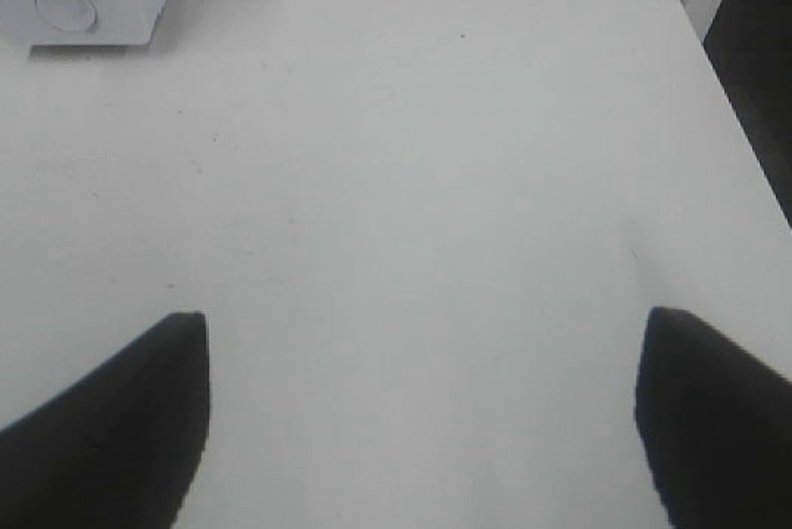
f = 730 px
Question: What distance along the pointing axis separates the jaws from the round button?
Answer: Looks like 38.2 cm.

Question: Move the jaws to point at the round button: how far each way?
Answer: Approximately 22.4 cm left and 0.3 cm up.

